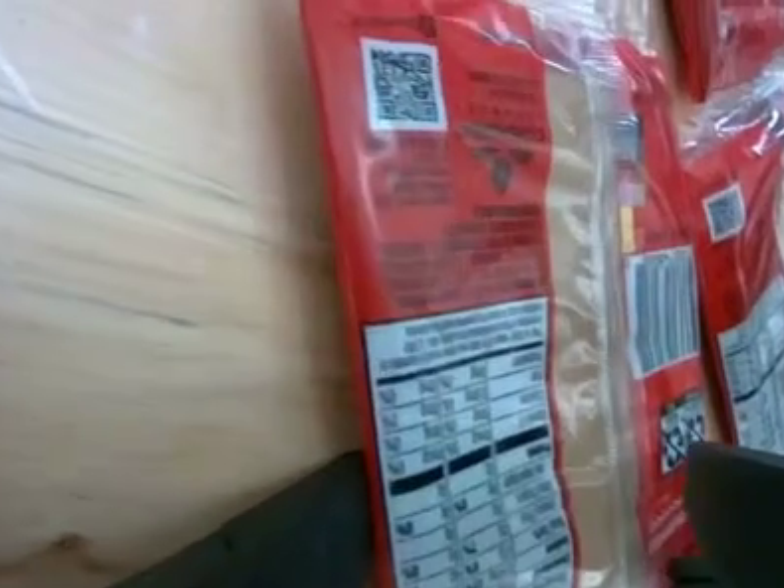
**Question:** The face-down packet at <499, 398> relative to the end effector axis, up/down, as seen from the wrist camera in cm? Roughly is fine.
**Answer:** 1 up

**Question:** How far must I push the gripper forward so the fingertips line up with the face-down packet at <499, 398> in cm? Roughly is fine.
**Answer:** 1

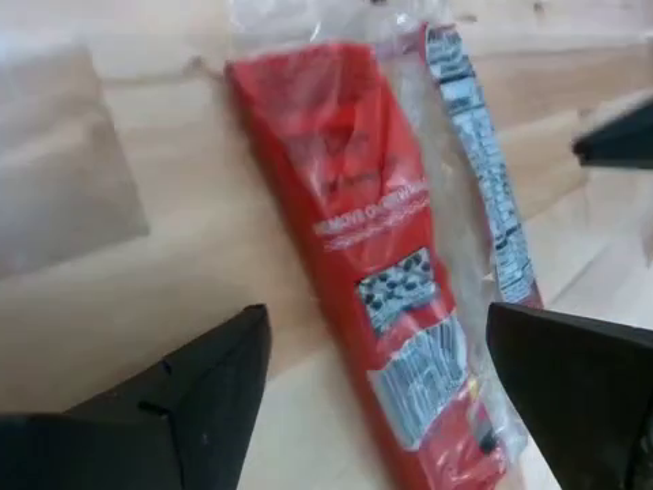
**Question:** How far must I push the gripper forward so the fingertips line up with the bag at <372, 245> in cm? Roughly is fine.
**Answer:** 2

